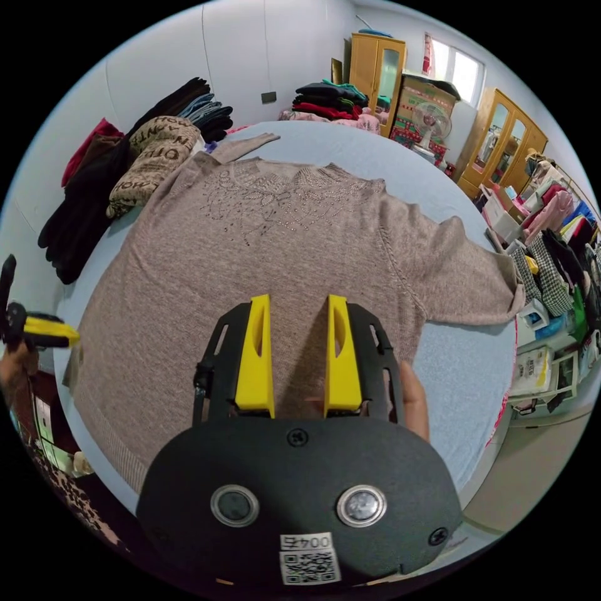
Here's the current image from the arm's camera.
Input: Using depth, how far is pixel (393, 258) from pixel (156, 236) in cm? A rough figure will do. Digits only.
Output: 33
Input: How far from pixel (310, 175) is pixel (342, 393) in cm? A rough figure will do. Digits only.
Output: 30
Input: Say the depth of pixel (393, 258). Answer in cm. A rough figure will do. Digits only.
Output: 17
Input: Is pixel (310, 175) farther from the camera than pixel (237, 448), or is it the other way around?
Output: pixel (310, 175)
